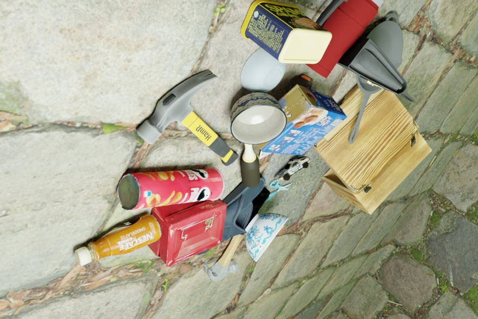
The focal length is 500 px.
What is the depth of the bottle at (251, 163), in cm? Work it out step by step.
Opposite edges: (249, 144), (250, 187)
True size ≈ 10.1 cm
Size in the image = √((250 - 249)² + (187 - 144)²) = 43 px
Distance from the camera = focal length × true size / size in the image = 500 × 10.1 / 43 = 117.4 cm
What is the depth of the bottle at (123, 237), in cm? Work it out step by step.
Opposite edges: (78, 262), (159, 224)
True size ≈ 17.9 cm
Size in the image = √((159 - 78)² + (262 - 224)²) = 89 px
Distance from the camera = focal length × true size / size in the image = 500 × 17.9 / 89 = 100.6 cm
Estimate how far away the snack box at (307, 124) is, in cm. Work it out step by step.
Opposite edges: (262, 153), (329, 96)
True size ≈ 20.0 cm
Size in the image = √((329 - 262)² + (153 - 96)²) = 88 px
Distance from the camera = focal length × true size / size in the image = 500 × 20.0 / 88 = 113.6 cm
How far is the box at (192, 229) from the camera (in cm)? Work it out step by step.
Opposite edges: (151, 214), (225, 214)
True size ≈ 16.7 cm
Size in the image = 225 - 151 = 74 px
Distance from the camera = focal length × true size / size in the image = 500 × 16.7 / 74 = 112.8 cm
